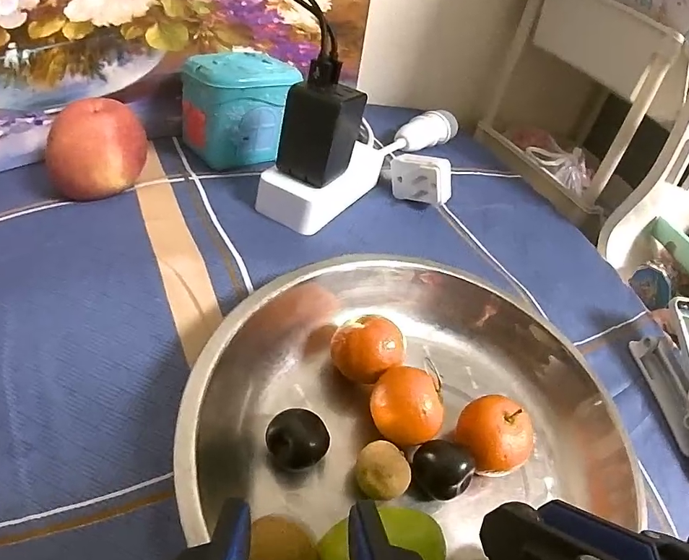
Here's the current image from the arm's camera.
1. In this picture, how far from the camera is the metal bowl @ <518, 341> (cm)? Just the number.
25.2
2. Along the viewing direction, how far away is the brown fruit @ <282, 549> (cm)? Just the number.
14.0
3. Tell me how far into the scene the white power strip @ <316, 194> sits, measured from the camera. (Unit: cm) Just the number.
29.4
4. distance from the spot at <265, 209> to the white power strip @ <316, 194> (cm)? Just the number.
3.9
5. Which of the spot at <500, 145> and the spot at <45, 522> is at the greater distance from the camera?
spot at <500, 145>
6. I'd like the distance from the camera to the spot at <40, 536>. (Unit: cm) Just the number.
12.2
7. What's the camera's distance to the spot at <52, 386> (cm)? Just the number.
17.1
8. Camera distance of the spot at <550, 259> (cm)? Just the number.
37.8
